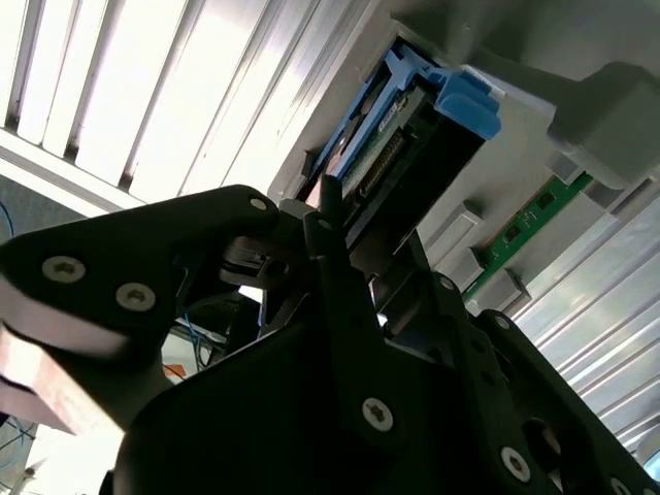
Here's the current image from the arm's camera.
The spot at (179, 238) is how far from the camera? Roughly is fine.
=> 9 cm
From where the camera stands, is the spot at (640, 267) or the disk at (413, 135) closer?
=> The disk at (413, 135)
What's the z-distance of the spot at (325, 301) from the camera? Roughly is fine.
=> 8 cm
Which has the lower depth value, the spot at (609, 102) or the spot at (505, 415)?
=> The spot at (505, 415)
